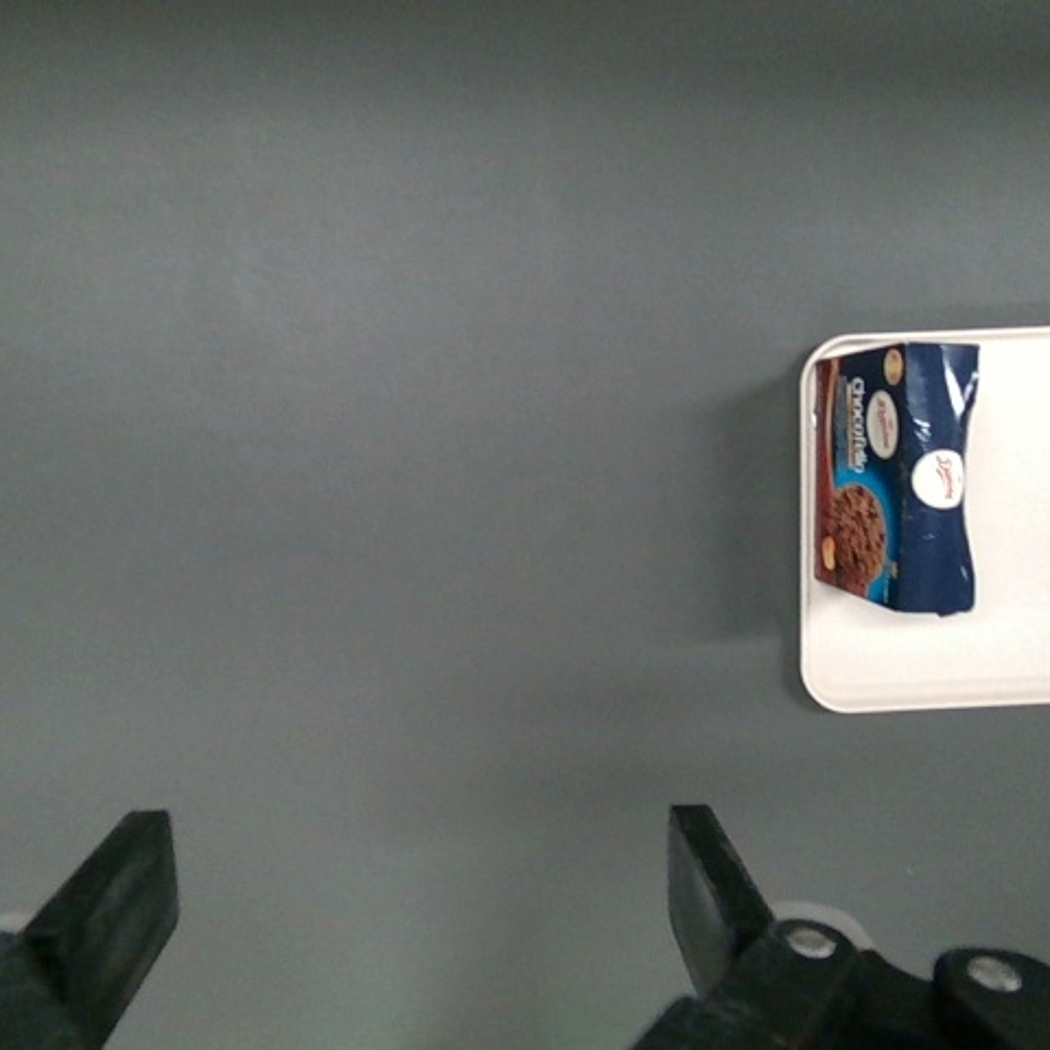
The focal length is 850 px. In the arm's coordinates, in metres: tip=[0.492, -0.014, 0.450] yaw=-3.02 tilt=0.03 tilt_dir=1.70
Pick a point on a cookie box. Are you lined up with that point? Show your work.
Cookie box: pixel (900, 475)
Where the gripper would land: (453, 498)
Error right in the image: about 0.243 m
Error up in the image: about 0.025 m
Image right, in the arm's axes = (cos(yaw), sin(yaw)) = (cos(-3.02), sin(-3.02)) = (-0.993, -0.121)
Image up, in the arm's axes = (-sin(yaw), cos(yaw)) = (0.121, -0.993)
Move = error right * image right + error up * image up = 0.243 * (-0.993, -0.121) + 0.025 * (0.121, -0.993) = (-0.238, -0.054) m
Target = tip + move = (0.492, -0.014) + (-0.238, -0.054) = (0.254, -0.068) m
Length of the move = sqrt((-0.238)^2 + (-0.054)^2) = 0.244 m
Lined up (within 0.02 m)? 0.244 >= 0.02, so no
